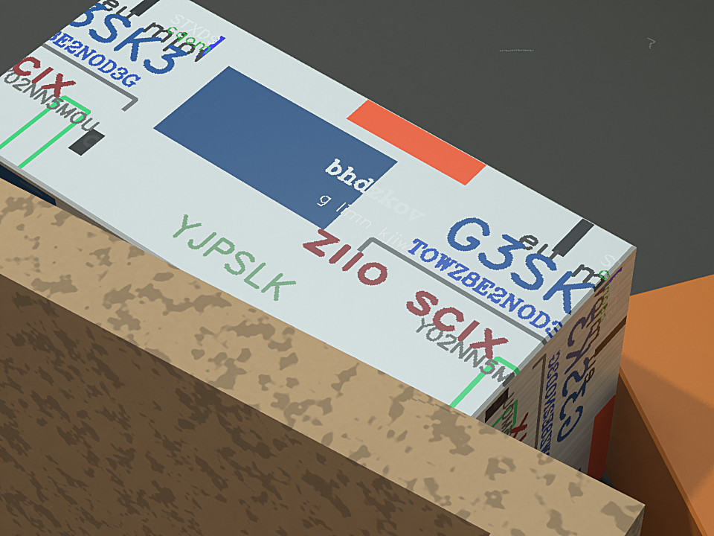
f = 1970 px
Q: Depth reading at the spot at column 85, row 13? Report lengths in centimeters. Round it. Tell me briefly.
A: Roughly 48 cm.
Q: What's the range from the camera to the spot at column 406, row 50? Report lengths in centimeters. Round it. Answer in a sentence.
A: I'd estimate 60 cm.
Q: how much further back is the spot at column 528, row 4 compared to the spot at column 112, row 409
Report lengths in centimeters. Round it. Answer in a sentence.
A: The gap is 36 cm.
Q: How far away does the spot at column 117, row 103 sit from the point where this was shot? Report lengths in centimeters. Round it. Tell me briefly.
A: Looks like 46 cm.
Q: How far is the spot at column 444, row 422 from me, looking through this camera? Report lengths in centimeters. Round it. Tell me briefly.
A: Estimated at 23 cm.
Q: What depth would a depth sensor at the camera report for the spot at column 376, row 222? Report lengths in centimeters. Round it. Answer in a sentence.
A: It's 43 cm away.
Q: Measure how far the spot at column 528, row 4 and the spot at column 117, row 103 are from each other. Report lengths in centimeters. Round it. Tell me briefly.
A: Straight line: 19 cm.
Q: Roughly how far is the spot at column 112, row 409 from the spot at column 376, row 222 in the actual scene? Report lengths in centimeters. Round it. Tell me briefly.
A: About 18 cm.
